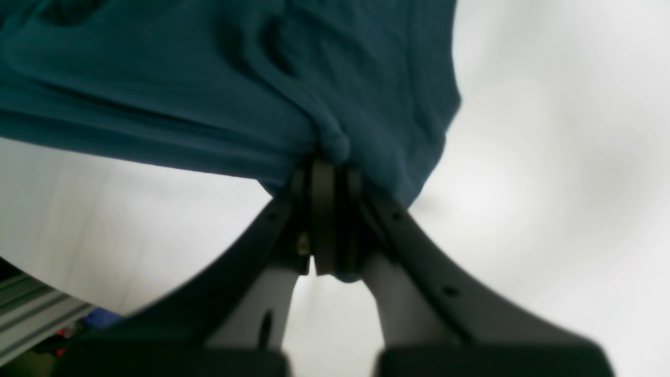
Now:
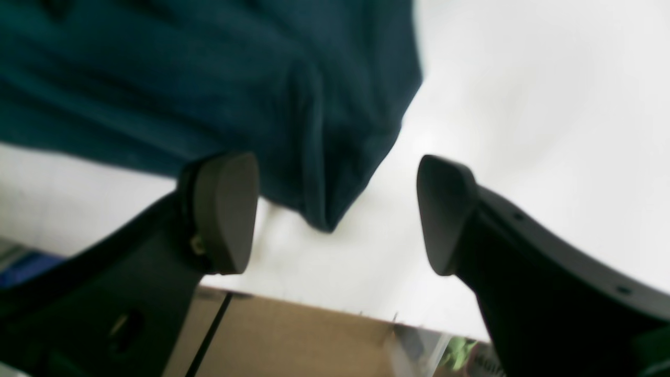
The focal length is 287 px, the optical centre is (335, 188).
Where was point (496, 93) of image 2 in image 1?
[466, 217]
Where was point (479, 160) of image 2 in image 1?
hidden
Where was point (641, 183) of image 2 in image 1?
[638, 299]
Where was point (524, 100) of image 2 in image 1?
[494, 223]
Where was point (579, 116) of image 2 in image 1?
[553, 236]
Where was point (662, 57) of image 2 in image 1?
[634, 183]
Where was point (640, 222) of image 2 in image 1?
[645, 337]
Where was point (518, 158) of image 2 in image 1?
[496, 272]
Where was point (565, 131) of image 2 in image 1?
[541, 249]
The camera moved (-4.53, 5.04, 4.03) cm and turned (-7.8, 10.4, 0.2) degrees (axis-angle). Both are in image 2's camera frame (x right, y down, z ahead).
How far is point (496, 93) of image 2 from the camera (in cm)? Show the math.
Same point in image 1: (466, 217)
Lens distortion: small
Corrected for the turn = (466, 217) rotated by (7.8, -10.4, -0.2) degrees = (407, 177)
Shift in x = 407 - 496 = -89 px
Pixels from centre = 407 - 335 = 72 px
Depth = (focal length × move right - pixels from centre × move ahead) / shift = (287 × (-4.53) - 72 × 4.03) / (-89) = (-1300.11 - 290.16) / (-89) = -1590.27 / (-89) = 17.9 cm
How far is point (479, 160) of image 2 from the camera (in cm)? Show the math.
Same point in image 1: hidden, so can't triangulate
Depth by eye ≈ 18.9 cm
